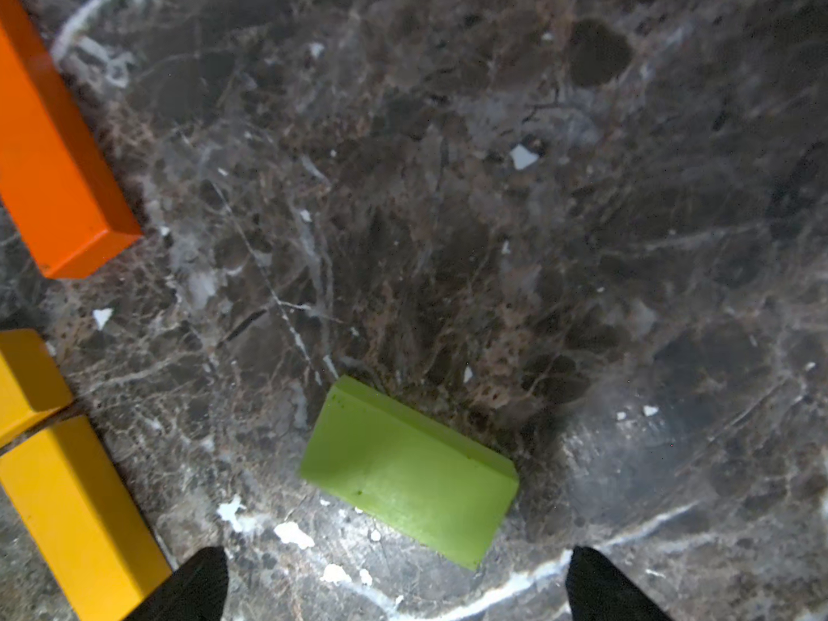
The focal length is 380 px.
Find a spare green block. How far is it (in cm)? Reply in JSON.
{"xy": [408, 471], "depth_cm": 11.3}
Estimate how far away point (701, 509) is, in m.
0.116
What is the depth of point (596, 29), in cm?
10.3
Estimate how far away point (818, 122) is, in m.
0.099
